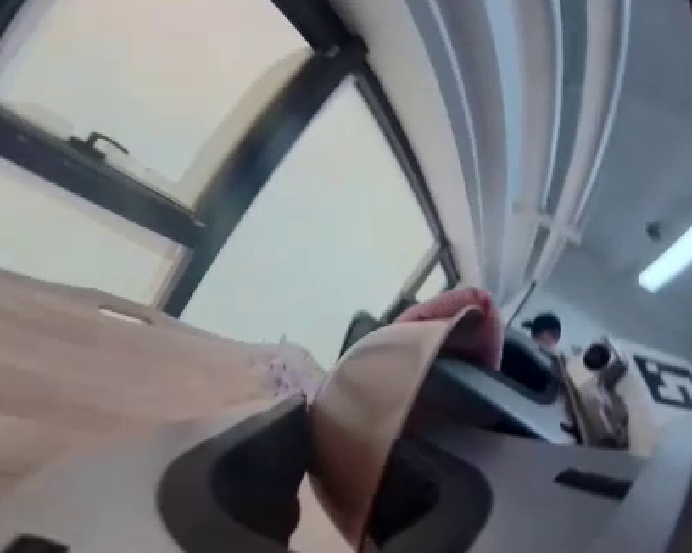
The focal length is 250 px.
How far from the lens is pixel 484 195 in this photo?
1.525m

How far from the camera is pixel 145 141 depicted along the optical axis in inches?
21.67

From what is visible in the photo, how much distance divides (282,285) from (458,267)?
1999 millimetres

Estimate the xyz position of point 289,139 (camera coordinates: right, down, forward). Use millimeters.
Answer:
(-177, -446, 757)

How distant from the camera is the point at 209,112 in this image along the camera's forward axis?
2.071 feet

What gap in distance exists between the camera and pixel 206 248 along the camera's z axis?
0.759 m

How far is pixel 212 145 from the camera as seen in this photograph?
691 mm

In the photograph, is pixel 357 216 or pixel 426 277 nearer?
pixel 357 216

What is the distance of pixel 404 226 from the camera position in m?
1.646

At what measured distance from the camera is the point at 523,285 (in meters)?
2.308

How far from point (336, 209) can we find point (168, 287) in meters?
0.785

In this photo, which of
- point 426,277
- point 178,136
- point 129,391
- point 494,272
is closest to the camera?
point 129,391

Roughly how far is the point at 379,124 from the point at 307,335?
3.879 ft

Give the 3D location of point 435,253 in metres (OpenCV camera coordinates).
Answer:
(0.741, -0.189, 2.090)

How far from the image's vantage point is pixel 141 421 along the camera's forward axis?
27.5 cm

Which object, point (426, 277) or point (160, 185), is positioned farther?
point (426, 277)

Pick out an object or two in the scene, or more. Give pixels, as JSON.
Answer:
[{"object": "bowl", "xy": [353, 411]}]

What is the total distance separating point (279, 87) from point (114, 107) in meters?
0.513
